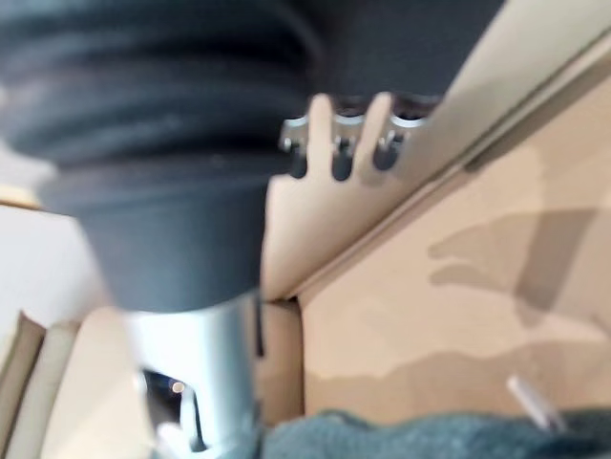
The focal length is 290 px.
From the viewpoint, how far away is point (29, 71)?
0.151 ft

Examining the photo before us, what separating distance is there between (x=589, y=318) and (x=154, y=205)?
18.2cm

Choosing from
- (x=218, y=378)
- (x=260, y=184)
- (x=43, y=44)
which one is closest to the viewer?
(x=43, y=44)

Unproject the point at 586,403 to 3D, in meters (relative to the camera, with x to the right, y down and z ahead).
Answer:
(0.129, 0.073, 0.124)

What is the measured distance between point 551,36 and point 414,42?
13.5cm

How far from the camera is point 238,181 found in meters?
0.06

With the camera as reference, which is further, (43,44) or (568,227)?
(568,227)

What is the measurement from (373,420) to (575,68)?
1.050ft

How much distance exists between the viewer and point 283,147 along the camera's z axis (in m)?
0.06

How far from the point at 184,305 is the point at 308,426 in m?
0.07

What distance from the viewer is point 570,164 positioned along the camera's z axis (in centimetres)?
14.5

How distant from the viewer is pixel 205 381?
8.5 centimetres

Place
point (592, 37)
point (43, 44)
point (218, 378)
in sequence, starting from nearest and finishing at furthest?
point (43, 44)
point (218, 378)
point (592, 37)

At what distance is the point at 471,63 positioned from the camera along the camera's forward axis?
148 millimetres

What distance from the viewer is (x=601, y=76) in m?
0.14

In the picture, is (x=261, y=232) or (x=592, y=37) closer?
(x=261, y=232)

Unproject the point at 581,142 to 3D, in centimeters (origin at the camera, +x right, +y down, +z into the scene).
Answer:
(14.2, -4.8, 14.1)

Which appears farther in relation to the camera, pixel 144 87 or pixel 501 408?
pixel 501 408

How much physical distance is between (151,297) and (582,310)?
181 millimetres

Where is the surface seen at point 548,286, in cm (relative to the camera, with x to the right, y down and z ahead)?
(12.9, 2.4, 14.7)

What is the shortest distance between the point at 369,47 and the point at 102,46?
0.05m

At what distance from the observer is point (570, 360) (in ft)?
0.44

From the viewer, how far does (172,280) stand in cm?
7.0
